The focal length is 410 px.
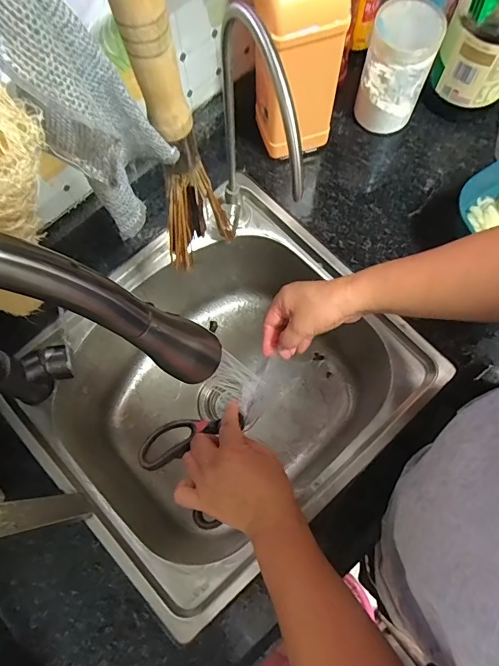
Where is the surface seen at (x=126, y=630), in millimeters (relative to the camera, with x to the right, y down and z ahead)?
(-137, 335, 416)

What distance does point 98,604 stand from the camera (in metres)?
0.427

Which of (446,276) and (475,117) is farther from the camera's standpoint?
(475,117)

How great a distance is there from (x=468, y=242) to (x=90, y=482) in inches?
19.09

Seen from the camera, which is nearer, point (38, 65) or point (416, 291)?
point (38, 65)

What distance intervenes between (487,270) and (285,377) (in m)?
0.428

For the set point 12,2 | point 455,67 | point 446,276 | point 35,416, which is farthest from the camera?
point 455,67

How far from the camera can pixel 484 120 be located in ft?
2.071

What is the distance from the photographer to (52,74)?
0.693ft

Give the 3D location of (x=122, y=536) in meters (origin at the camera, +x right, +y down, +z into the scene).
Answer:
(-0.152, 0.247, 0.459)

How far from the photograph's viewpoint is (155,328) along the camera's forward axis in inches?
11.32

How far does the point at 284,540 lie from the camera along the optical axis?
0.332 metres

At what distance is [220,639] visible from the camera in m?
0.410

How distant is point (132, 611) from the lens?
0.424 meters

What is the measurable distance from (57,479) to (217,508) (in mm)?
229

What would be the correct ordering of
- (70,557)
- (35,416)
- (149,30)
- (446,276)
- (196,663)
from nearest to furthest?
1. (149,30)
2. (446,276)
3. (196,663)
4. (70,557)
5. (35,416)

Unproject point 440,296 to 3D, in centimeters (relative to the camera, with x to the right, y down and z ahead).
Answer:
(16.5, -2.6, 35.8)

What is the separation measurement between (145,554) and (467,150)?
695mm

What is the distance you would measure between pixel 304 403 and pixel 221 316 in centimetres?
21.6

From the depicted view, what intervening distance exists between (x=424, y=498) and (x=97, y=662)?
1.300 ft

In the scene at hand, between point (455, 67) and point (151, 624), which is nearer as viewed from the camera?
point (151, 624)

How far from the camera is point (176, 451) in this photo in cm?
43.6

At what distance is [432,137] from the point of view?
63.0cm
